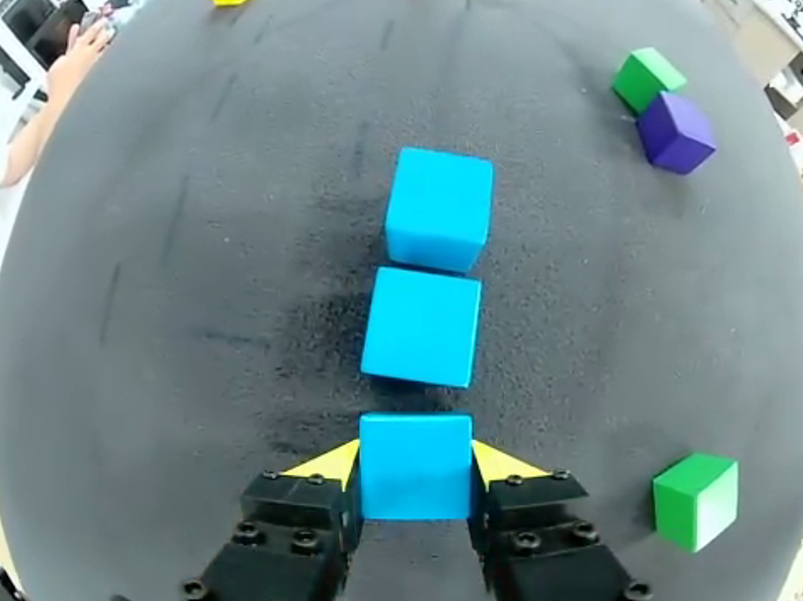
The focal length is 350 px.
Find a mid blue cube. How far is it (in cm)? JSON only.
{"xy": [422, 329], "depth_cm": 9.7}
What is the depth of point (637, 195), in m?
0.140
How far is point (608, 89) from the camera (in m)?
0.153
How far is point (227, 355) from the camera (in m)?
0.123
